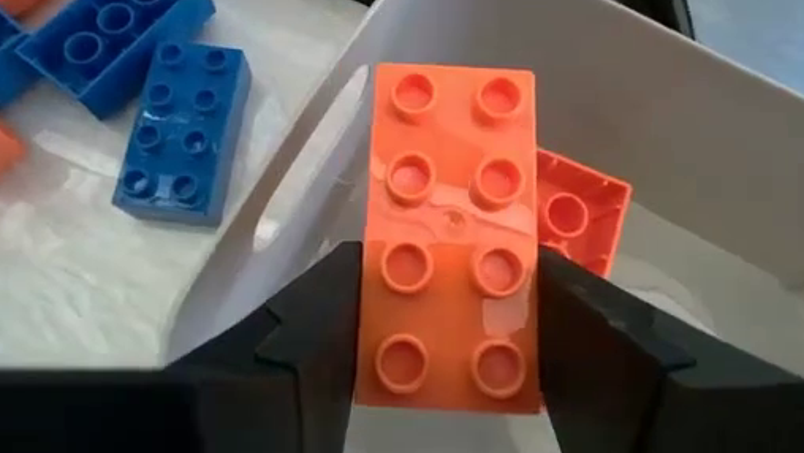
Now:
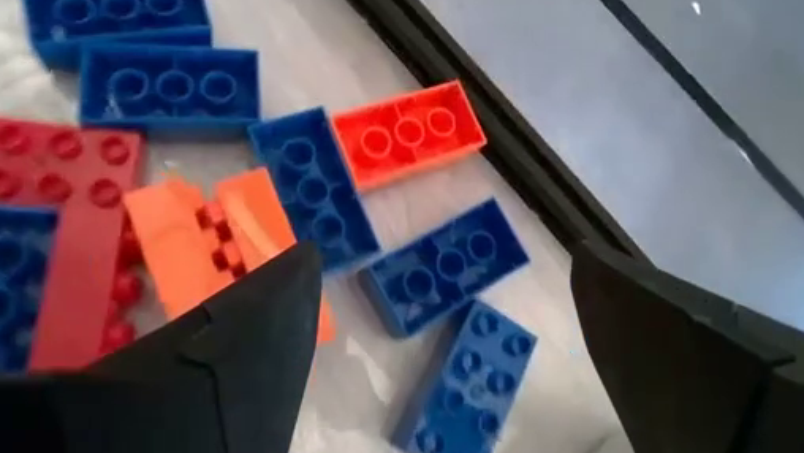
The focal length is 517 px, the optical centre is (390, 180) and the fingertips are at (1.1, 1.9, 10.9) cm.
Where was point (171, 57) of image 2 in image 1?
out of view
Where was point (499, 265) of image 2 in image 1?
out of view
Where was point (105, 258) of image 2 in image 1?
out of view
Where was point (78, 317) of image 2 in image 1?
out of view
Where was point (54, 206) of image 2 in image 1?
out of view
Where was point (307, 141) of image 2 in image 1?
out of view
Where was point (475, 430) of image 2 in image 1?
[180, 150]
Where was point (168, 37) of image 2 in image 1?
out of view
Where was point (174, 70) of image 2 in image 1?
out of view
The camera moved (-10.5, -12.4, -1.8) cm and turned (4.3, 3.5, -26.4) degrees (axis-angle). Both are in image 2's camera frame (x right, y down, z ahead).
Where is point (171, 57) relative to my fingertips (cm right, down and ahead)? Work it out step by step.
In image 1: out of view, so can't triangulate
Depth ≈ 20.1 cm
Right of the camera = (x − centre x) × depth / focal length = (171 − 390) × 20.1 / 517 = -8.5 cm
Down from the camera = (y − centre y) × depth / focal length = (57 − 180) × 20.1 / 517 = -4.8 cm
Offset = (right, down, depth) − fingertips = (-8.5, -4.8, 20.1) − (1.1, 1.9, 10.9) = (-9.6, -6.7, 9.2) cm
Is that point where the fingertips would close? no
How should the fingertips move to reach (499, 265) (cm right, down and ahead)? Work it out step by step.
In image 1: out of view, so can't triangulate
Depth ≈ 22.0 cm
Right of the camera = (x − centre x) × depth / focal length = (499 − 390) × 22.0 / 517 = 4.6 cm
Down from the camera = (y − centre y) × depth / focal length = (265 − 180) × 22.0 / 517 = 3.6 cm
Offset = (right, down, depth) − fingertips = (4.6, 3.6, 22.0) − (1.1, 1.9, 10.9) = (3.5, 1.7, 11.1) cm
Is that point where the fingertips would close? no
